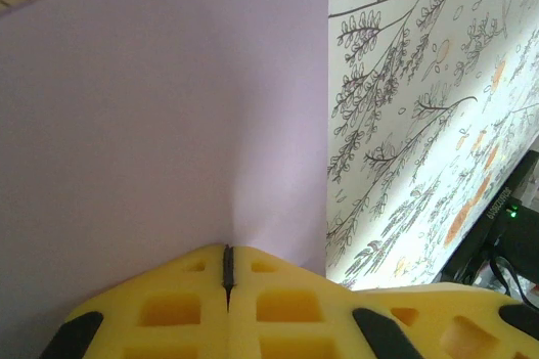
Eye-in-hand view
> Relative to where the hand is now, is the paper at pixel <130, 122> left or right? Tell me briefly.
To reach the paper at pixel <130, 122>, the hand has to go left.
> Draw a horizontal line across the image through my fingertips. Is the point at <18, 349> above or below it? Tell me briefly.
The point at <18, 349> appears below the fingertips in the image.
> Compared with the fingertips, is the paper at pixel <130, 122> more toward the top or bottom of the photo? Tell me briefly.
The paper at pixel <130, 122> is nearer the top of the photo than the fingertips.
